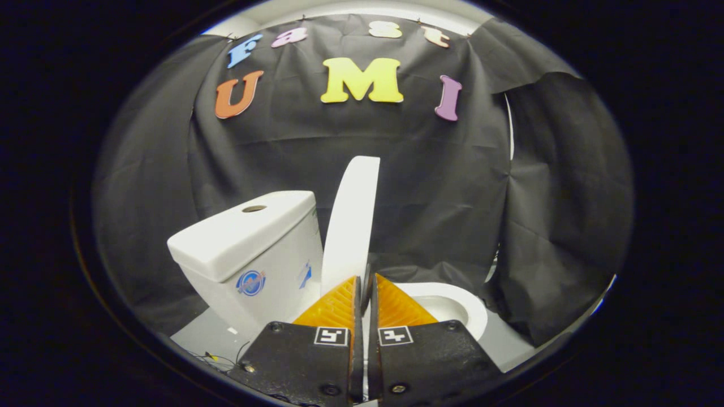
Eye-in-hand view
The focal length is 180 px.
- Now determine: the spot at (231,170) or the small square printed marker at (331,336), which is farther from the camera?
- the spot at (231,170)
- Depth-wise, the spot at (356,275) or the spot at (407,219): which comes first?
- the spot at (356,275)
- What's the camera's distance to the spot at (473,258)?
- 104.1 cm
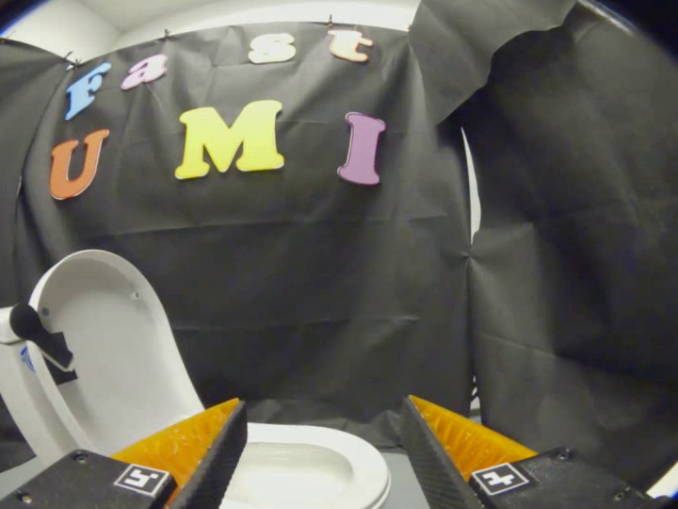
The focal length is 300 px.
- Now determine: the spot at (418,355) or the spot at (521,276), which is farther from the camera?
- the spot at (418,355)
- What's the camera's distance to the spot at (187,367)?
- 98.1 cm
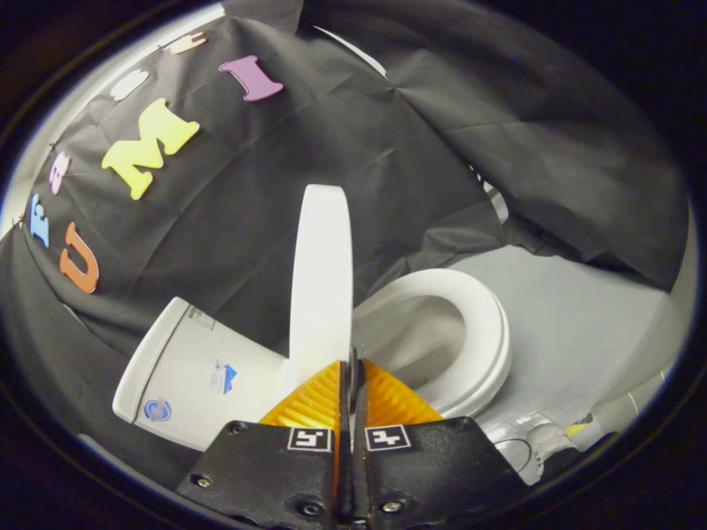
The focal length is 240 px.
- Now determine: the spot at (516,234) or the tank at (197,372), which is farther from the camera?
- the spot at (516,234)
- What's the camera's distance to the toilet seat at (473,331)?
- 31.4 cm
